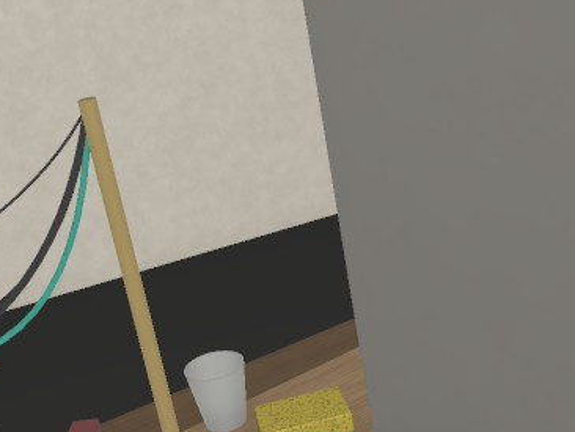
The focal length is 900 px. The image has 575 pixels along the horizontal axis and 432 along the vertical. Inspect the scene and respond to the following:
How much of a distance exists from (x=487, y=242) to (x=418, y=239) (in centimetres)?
6.7

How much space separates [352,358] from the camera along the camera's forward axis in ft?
4.084

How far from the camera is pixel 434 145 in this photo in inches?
33.98

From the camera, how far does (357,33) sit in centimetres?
84.6

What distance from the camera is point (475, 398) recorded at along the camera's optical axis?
3.111 ft

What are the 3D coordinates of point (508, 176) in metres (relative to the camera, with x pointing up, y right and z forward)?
(0.037, 0.208, 0.854)

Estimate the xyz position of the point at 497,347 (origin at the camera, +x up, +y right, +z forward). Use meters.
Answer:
(-0.135, 0.214, 0.920)

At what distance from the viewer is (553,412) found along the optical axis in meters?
0.928

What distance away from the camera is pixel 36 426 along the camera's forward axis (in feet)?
8.734

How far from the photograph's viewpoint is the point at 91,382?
287.0 cm

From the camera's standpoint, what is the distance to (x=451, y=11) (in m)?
0.815

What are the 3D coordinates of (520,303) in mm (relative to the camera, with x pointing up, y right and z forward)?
(-87, 232, 896)

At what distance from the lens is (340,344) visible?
1.294m

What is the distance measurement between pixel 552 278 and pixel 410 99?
0.729 feet
